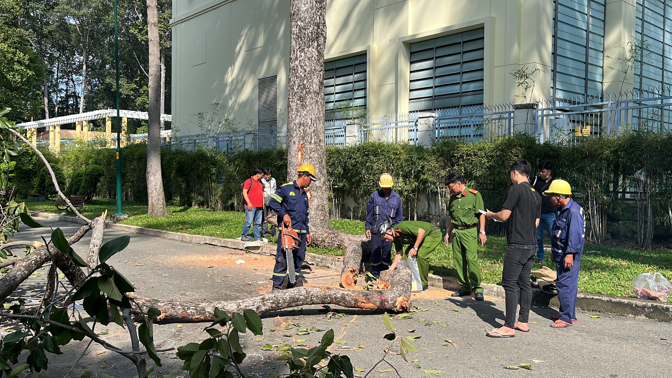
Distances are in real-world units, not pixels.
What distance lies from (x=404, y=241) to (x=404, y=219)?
6.48m

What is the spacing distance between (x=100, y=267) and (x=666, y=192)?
435 inches

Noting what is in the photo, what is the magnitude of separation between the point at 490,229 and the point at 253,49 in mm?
15754

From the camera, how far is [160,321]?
5875mm

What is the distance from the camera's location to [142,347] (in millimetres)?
5113

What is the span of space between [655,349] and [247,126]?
21292 millimetres

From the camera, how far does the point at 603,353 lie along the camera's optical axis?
527cm

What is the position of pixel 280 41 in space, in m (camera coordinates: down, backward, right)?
(-6.58, -23.02, -2.46)

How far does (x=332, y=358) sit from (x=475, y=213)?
18.1ft

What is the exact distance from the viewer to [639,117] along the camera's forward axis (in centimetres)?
1099

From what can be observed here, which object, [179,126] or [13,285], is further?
[179,126]

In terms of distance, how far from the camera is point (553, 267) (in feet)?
29.8

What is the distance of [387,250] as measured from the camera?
27.6ft

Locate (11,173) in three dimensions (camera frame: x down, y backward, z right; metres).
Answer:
(-0.24, -7.95, -4.99)

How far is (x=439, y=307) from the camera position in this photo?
712cm

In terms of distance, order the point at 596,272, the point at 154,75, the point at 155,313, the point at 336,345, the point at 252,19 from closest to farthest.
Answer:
the point at 155,313, the point at 336,345, the point at 596,272, the point at 154,75, the point at 252,19

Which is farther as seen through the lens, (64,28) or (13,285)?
(64,28)

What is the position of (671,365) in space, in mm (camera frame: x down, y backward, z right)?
(1674, -4906, 3181)

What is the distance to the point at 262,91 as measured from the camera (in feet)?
78.8

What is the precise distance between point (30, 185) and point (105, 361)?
29001 mm

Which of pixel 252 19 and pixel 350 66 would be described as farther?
pixel 252 19

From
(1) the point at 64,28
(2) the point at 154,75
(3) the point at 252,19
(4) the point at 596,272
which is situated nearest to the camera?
(4) the point at 596,272

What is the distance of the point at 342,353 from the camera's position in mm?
5062
